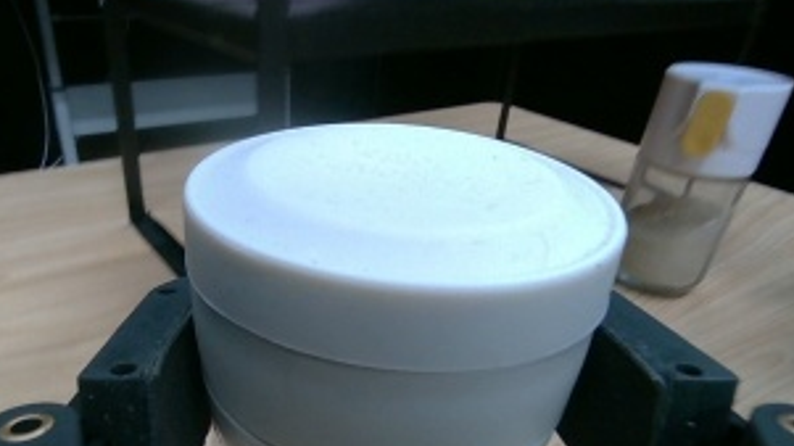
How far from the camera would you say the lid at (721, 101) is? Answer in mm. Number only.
274
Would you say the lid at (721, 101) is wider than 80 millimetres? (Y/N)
N.
